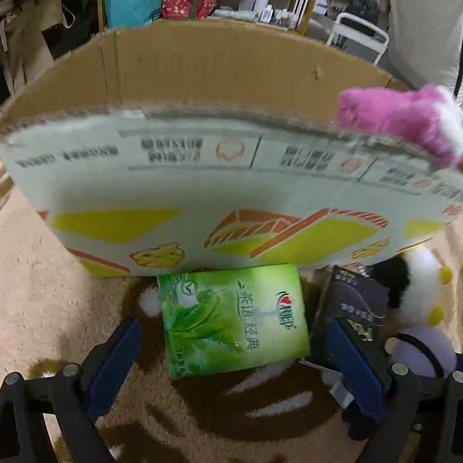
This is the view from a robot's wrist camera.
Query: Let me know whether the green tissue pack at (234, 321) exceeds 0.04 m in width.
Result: yes
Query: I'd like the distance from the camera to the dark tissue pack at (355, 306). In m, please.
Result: 0.130 m
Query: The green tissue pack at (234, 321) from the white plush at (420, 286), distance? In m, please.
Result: 0.132 m
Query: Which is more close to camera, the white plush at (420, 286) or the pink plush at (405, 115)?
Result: the pink plush
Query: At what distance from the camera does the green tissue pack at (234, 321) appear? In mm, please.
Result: 111 mm
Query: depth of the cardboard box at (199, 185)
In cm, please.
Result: 7.1 cm
